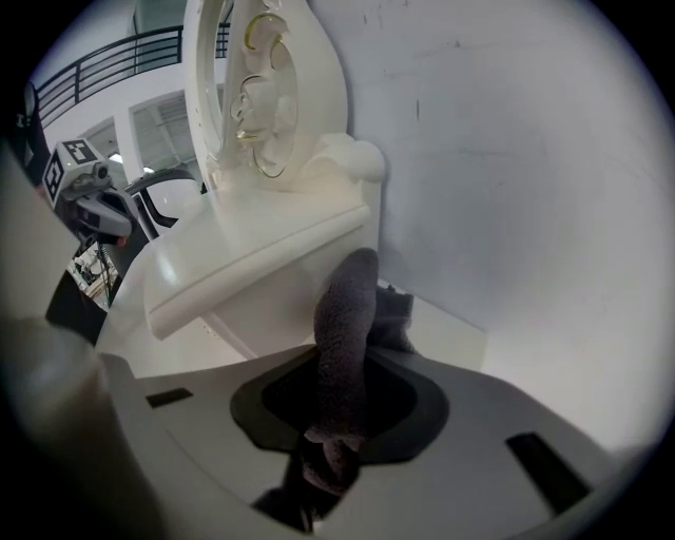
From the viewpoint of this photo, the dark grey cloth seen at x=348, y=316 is 9.2 centimeters away.
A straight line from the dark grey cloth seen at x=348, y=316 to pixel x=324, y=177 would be 9.6 centimeters long.
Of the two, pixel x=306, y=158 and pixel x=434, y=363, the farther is pixel x=306, y=158.
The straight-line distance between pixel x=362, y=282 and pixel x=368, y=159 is 8.5 centimeters.
